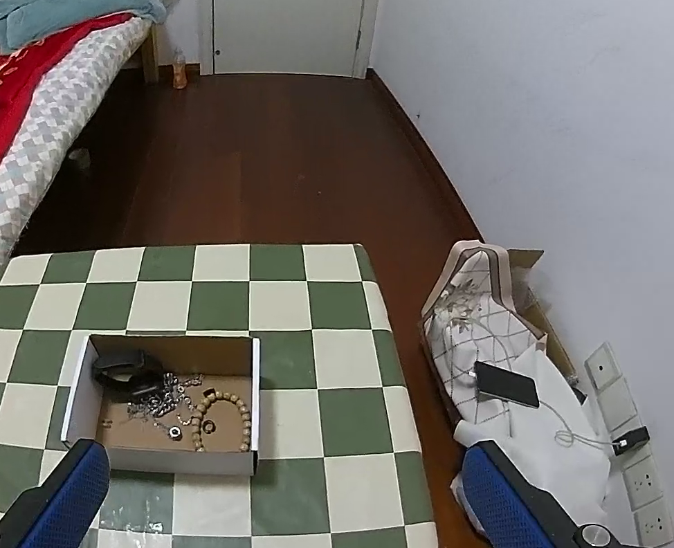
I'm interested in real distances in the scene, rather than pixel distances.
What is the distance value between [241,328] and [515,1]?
1.134 metres

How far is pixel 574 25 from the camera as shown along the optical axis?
75.5 cm

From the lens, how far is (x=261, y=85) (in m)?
2.047

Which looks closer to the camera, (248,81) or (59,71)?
(59,71)

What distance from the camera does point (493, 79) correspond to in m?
1.135

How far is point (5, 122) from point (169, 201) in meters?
0.647

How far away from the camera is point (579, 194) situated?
2.767 feet

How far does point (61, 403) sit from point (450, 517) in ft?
2.497

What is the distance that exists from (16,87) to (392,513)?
4.128 feet

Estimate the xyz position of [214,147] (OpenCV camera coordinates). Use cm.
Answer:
(-46.1, -50.3, 156.9)

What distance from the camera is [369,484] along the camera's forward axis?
38.4cm

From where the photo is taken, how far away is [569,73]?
32.00 inches

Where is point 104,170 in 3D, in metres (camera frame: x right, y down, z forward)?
(-0.846, -0.408, 1.389)

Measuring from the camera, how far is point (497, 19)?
3.426 ft

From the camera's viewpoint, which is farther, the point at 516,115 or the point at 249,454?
the point at 516,115

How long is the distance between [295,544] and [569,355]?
2.593ft

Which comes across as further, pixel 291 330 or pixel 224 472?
pixel 291 330

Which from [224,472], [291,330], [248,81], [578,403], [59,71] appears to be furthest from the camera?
[248,81]

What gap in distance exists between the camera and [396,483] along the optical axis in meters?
0.389

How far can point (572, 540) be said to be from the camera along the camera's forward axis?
0.215ft

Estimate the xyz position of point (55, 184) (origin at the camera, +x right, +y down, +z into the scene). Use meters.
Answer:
(-1.017, -0.362, 1.304)

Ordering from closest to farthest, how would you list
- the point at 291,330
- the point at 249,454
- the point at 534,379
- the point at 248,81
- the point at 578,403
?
the point at 249,454 → the point at 291,330 → the point at 578,403 → the point at 534,379 → the point at 248,81

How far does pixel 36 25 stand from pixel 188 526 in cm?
194.1
